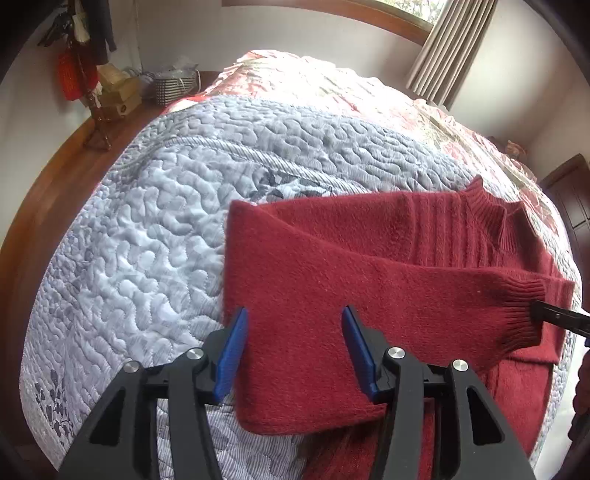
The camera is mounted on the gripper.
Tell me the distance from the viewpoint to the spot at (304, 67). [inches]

~29.9 inches.

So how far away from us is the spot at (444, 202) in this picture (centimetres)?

~22.4 centimetres.

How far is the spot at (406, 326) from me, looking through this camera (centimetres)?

~15.6 centimetres.

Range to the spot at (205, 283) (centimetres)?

~16.9 centimetres.

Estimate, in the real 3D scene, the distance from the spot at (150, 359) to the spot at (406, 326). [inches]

~7.9 inches.

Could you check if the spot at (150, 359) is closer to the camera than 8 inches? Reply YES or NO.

YES.

